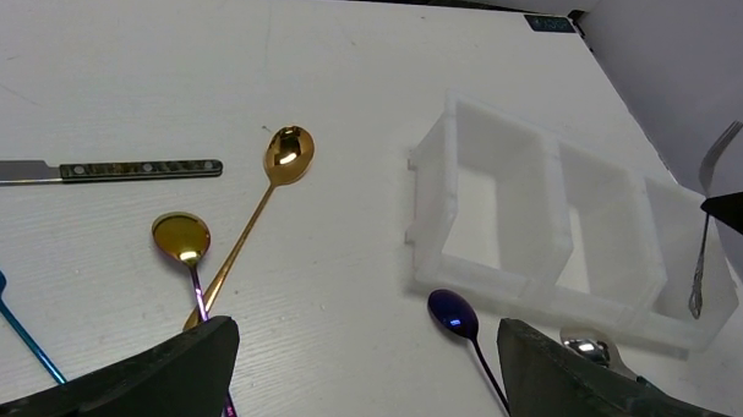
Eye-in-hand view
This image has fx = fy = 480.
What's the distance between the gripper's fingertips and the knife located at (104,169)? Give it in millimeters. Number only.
311

